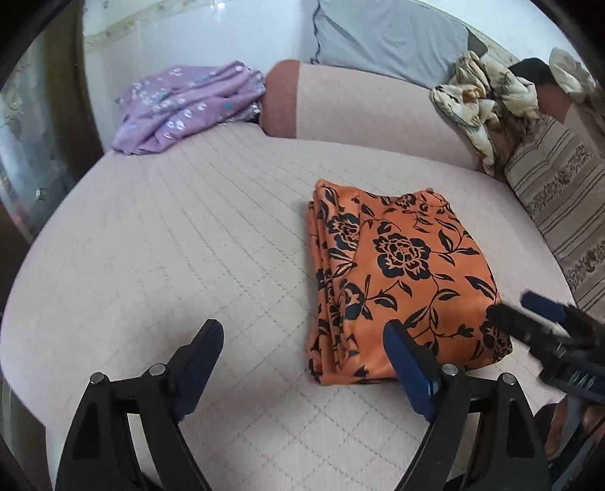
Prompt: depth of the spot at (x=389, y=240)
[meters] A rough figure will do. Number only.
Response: 0.26

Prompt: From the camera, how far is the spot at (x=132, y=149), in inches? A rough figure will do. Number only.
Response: 18

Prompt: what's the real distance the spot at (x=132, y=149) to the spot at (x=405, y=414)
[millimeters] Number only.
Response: 754

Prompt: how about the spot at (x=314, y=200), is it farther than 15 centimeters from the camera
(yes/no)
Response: yes

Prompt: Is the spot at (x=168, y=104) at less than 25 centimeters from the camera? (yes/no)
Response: no

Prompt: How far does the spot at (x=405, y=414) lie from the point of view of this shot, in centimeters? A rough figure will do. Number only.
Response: 17

